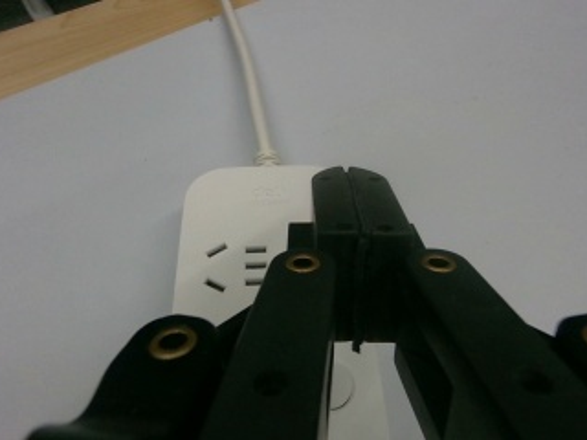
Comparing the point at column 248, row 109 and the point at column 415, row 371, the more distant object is the point at column 248, row 109.
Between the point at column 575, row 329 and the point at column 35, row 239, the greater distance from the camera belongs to the point at column 35, row 239.
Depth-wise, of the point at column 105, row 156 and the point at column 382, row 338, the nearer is the point at column 382, row 338.
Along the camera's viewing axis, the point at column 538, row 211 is 199 millimeters out.
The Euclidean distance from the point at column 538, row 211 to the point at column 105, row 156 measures 230 millimeters.
